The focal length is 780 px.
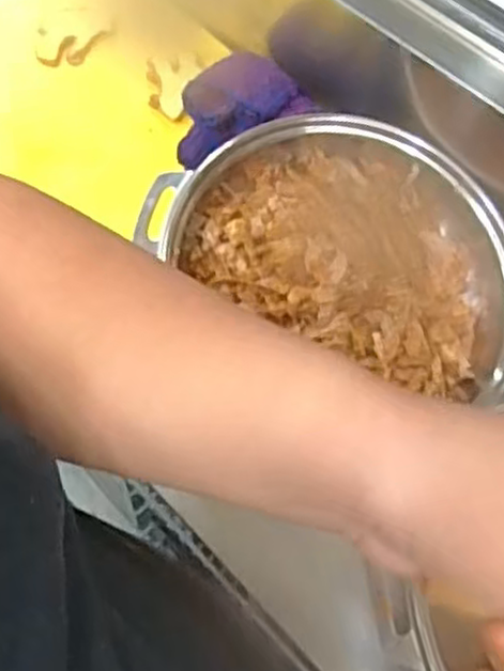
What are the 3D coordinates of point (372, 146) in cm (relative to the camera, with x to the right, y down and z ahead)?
(11.1, -17.5, 70.2)

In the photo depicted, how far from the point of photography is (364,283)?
61.4 centimetres

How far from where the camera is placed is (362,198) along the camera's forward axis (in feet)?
2.26

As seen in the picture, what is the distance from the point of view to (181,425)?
1.022ft

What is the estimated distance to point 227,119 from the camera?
0.70 meters

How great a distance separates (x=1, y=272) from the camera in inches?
12.31

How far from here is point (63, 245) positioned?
12.88 inches

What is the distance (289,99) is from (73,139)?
0.22 m

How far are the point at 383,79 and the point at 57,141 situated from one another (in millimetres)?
327

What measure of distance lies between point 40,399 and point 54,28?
0.56 m

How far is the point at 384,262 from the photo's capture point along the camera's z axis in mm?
633

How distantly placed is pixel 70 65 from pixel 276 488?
588 millimetres

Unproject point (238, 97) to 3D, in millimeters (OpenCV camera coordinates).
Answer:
(-13, -225, 708)

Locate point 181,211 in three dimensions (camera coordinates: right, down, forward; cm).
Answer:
(-5.9, -10.4, 63.3)

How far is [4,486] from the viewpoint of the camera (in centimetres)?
22.6

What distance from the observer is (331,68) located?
2.440ft
